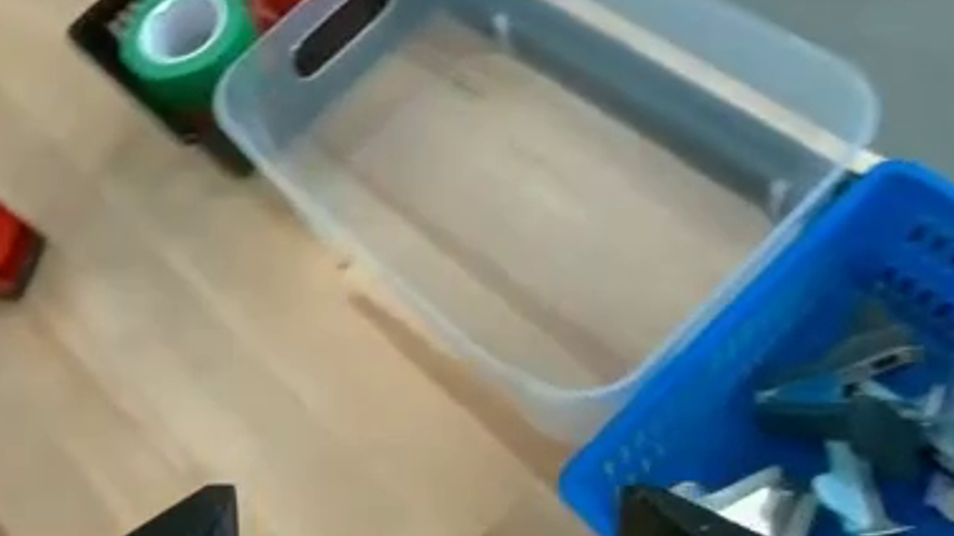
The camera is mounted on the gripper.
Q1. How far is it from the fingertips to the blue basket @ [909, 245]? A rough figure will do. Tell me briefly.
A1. The blue basket is 24 centimetres away.

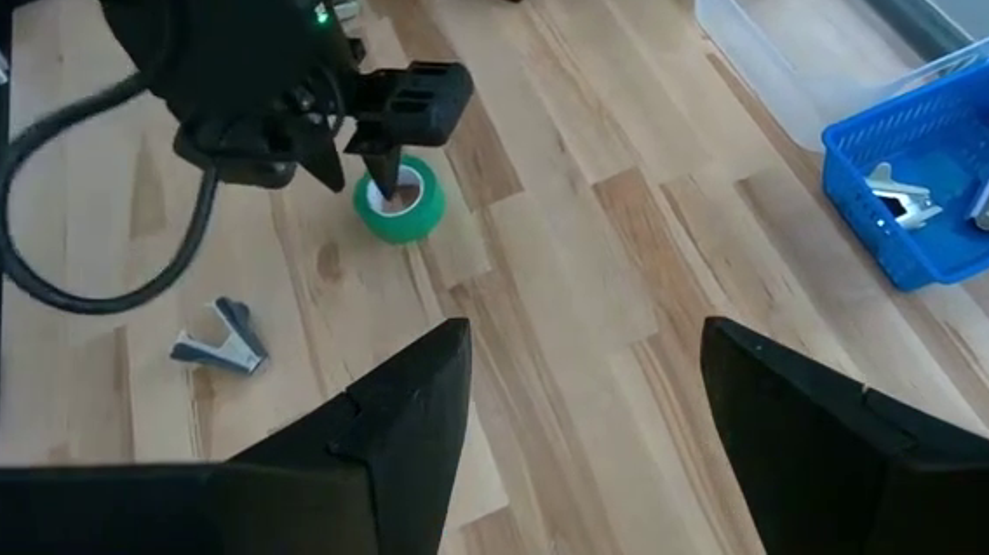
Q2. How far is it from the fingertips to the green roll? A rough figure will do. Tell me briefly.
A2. The green roll is 31 centimetres away.

